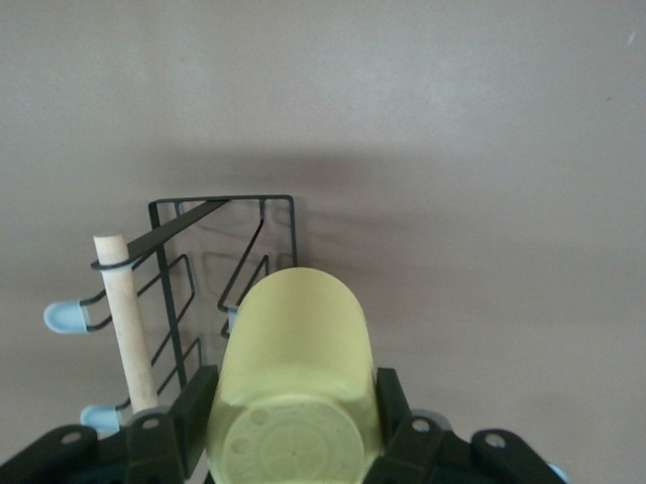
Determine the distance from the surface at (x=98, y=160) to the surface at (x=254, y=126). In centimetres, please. Straight line: 15.0 centimetres.
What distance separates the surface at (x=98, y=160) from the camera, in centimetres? Maybe 35.3 centimetres.
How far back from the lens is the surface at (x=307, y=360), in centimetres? About 12.6 centimetres.
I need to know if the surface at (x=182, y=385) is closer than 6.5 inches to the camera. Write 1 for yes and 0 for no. 0
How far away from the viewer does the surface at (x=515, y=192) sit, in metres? 0.335 metres.
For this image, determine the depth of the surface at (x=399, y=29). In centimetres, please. Roughly 30.6 centimetres from the viewpoint.
